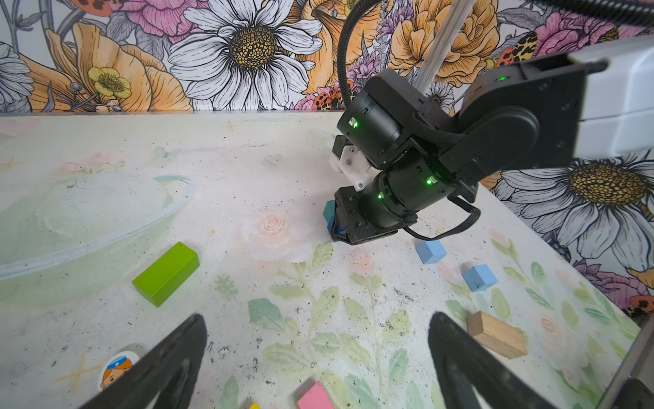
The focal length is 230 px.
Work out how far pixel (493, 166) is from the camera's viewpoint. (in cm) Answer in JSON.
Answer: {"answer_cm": 16.4}
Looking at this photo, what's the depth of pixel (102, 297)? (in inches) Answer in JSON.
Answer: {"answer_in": 10.1}
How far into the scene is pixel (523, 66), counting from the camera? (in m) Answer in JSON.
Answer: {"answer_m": 0.163}
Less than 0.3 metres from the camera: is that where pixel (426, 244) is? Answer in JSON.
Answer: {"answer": false}
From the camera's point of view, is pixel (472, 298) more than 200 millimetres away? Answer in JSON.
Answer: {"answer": true}
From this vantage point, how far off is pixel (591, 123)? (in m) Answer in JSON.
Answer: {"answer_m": 0.138}
